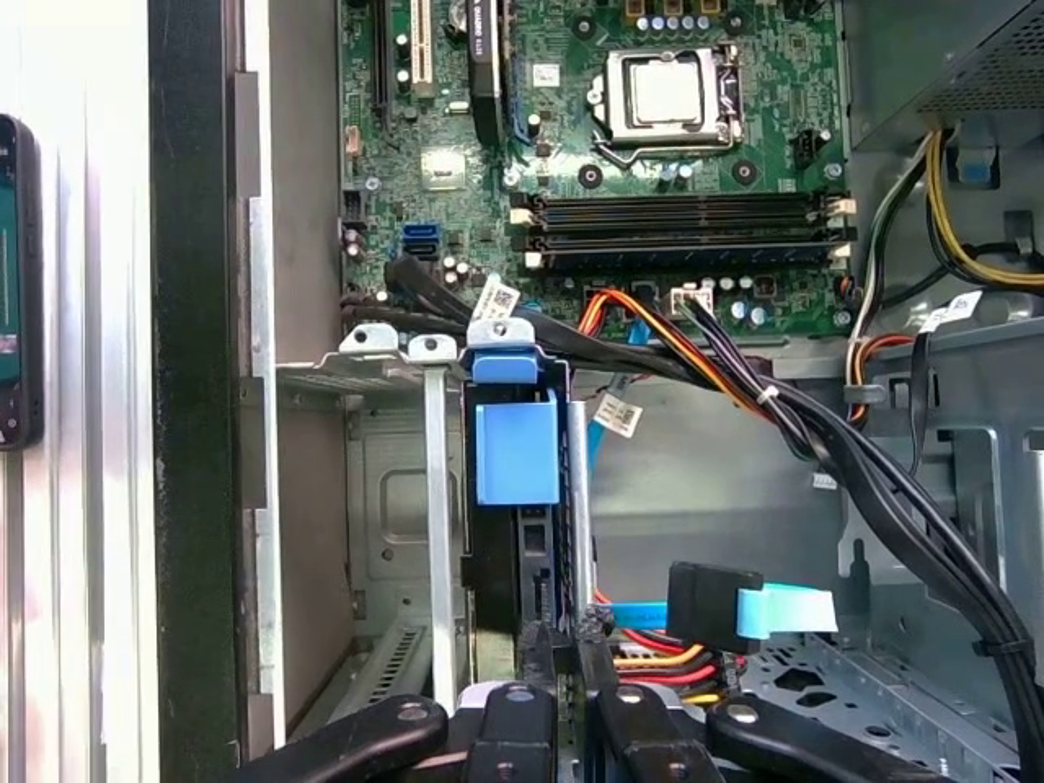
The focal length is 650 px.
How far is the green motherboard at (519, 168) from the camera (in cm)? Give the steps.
Actual size ≈ 24.3 cm
Edge pixels: (343, 168), (844, 168)
Apparent size = 844 − 343 = 501 px
Distance = focal length × actual size / apparent size = 650 × 24.3 / 501 = 31.5 cm
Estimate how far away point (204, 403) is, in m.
0.149
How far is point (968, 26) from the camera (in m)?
0.239
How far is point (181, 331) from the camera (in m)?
0.150
